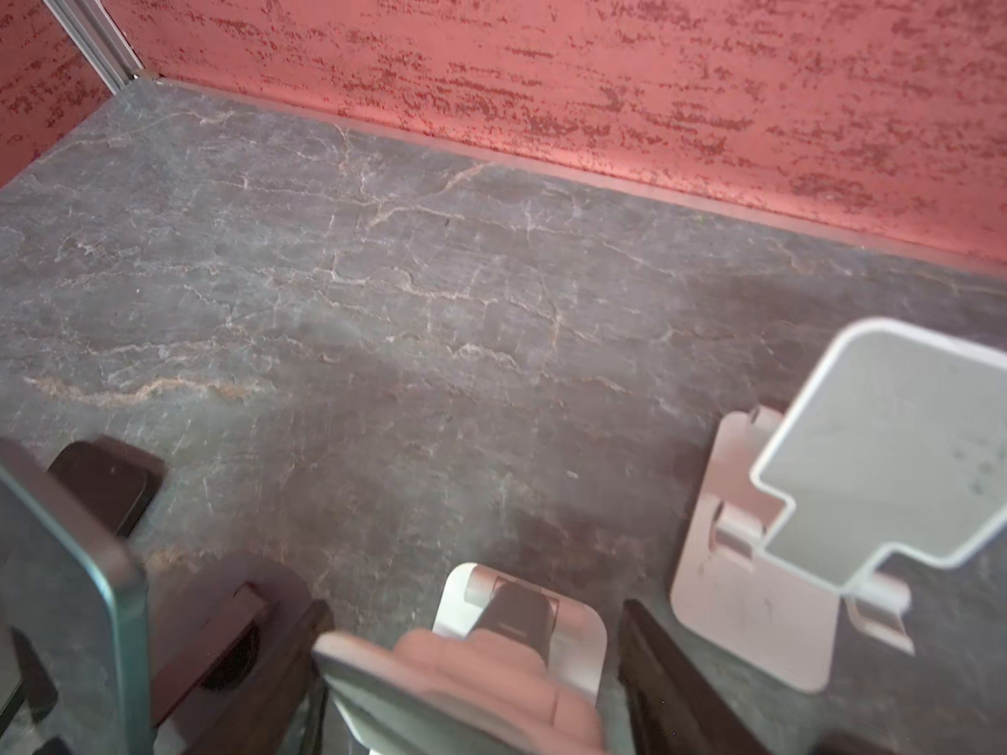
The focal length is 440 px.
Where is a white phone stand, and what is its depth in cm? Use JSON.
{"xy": [926, 432], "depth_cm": 13.7}
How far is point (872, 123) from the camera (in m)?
0.264
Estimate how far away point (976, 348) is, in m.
0.126
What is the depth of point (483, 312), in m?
0.299
